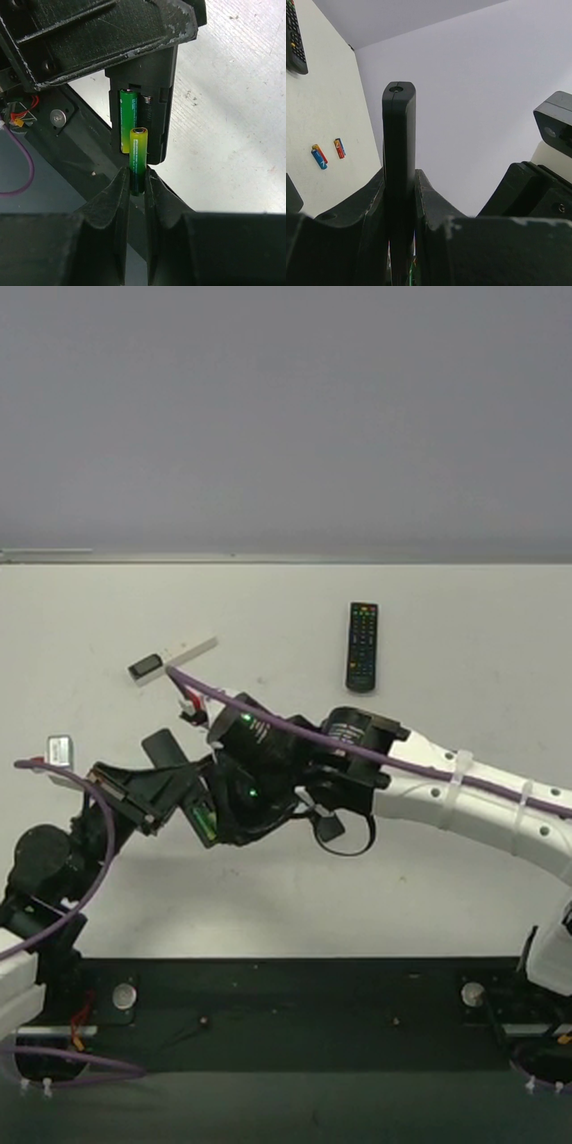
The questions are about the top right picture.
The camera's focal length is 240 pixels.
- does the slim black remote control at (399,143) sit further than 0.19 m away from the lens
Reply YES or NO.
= NO.
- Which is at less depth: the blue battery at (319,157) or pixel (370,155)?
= blue battery at (319,157)
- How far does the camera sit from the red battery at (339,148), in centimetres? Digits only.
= 51.6
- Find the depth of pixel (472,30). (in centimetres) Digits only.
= 89.0
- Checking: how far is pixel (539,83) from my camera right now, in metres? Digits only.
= 0.857
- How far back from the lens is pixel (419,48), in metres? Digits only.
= 0.898
